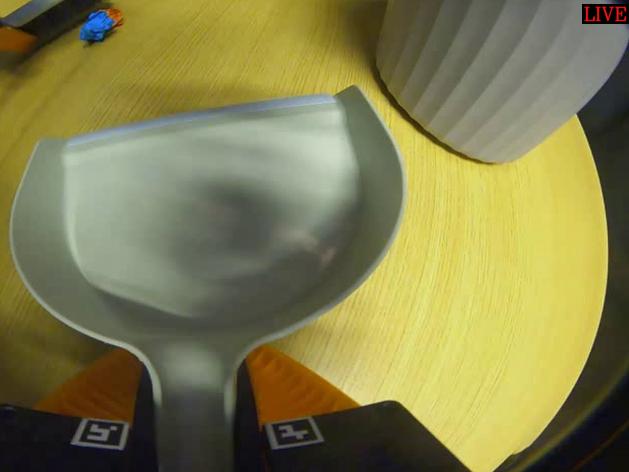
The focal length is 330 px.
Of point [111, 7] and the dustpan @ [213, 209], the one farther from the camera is point [111, 7].
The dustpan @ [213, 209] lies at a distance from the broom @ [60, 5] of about 0.320 m.
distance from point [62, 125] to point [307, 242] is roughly 0.208 m
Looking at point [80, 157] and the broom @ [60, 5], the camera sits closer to point [80, 157].
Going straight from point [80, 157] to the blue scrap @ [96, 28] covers 0.185 m.
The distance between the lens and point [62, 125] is 0.177 m.
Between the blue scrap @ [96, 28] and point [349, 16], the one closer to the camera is the blue scrap @ [96, 28].
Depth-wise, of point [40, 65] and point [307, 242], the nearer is point [307, 242].
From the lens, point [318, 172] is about 0.169 m away.
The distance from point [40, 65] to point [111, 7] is 0.133 m.
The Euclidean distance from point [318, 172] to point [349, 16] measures 0.278 m.
